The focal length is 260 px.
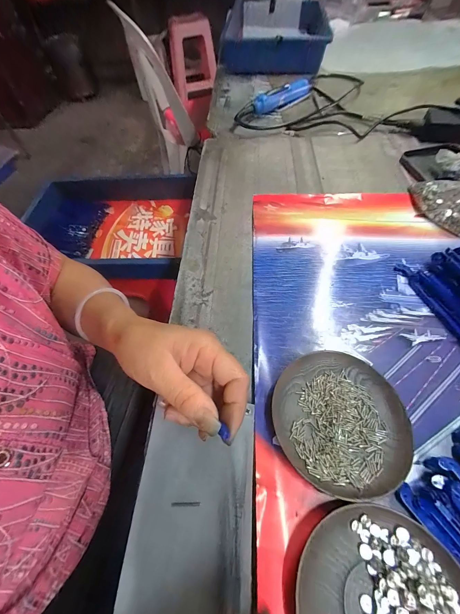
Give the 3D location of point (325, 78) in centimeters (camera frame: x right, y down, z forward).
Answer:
(26.0, -62.3, 69.3)

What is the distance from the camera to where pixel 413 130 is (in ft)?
1.667

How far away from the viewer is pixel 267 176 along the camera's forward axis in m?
0.462

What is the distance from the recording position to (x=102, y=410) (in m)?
0.324

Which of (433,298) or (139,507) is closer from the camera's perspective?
(139,507)

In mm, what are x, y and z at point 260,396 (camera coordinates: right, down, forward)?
(30, 87, 254)

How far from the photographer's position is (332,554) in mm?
192

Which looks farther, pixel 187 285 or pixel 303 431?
pixel 187 285

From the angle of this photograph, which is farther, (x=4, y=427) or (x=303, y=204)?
(x=303, y=204)

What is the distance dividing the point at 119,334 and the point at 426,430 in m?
0.286

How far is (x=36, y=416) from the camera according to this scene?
0.731 feet

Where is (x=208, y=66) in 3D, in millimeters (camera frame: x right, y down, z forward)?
(-171, -1896, 1974)

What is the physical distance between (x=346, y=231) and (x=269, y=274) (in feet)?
0.457

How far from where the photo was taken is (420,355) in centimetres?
27.9

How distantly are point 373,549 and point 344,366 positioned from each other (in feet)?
0.445

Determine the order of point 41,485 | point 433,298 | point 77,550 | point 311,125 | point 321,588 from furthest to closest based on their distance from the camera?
point 311,125, point 433,298, point 77,550, point 41,485, point 321,588

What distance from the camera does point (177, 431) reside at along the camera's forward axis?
233 mm

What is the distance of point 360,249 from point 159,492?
1.179ft

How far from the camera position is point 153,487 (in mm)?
214

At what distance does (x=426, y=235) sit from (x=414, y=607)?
39.0 cm

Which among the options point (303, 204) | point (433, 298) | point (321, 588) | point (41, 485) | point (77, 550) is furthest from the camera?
point (303, 204)

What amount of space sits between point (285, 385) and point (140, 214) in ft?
1.955

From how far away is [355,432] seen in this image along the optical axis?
235 mm
